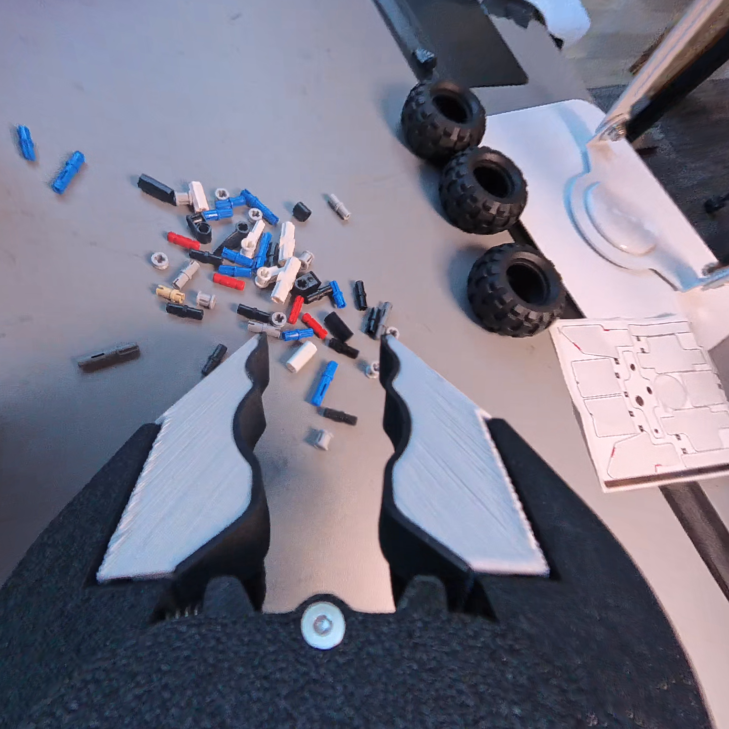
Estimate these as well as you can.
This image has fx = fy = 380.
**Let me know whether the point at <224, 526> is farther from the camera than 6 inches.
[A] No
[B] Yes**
A

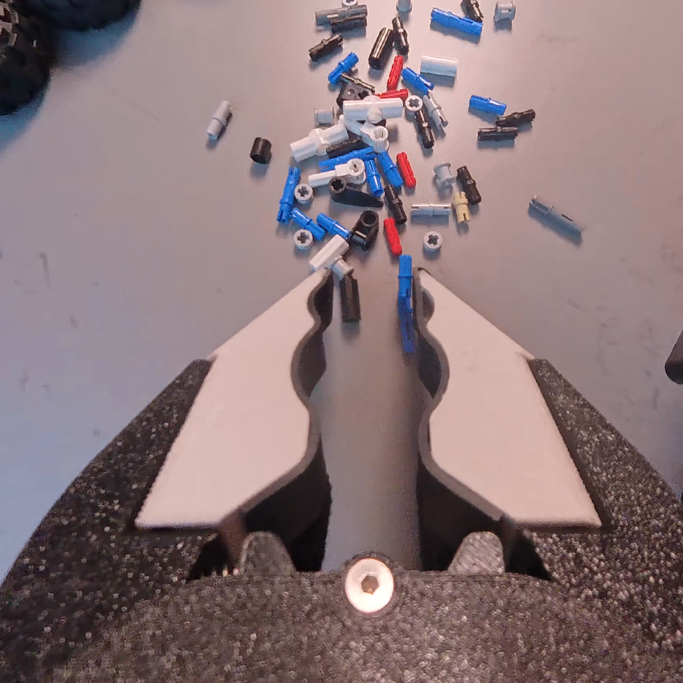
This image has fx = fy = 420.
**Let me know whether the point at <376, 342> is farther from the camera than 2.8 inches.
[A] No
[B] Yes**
B

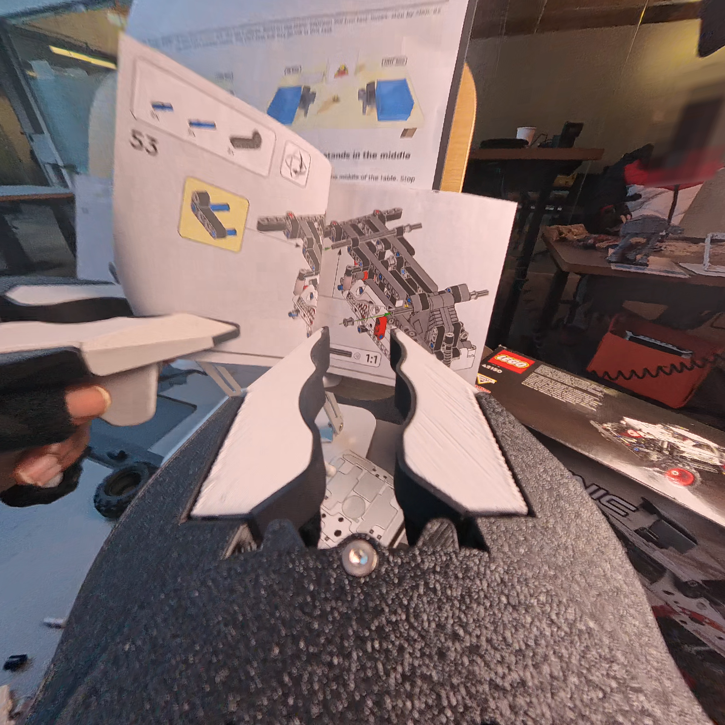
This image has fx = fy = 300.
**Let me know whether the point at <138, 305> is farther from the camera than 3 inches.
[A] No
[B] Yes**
B

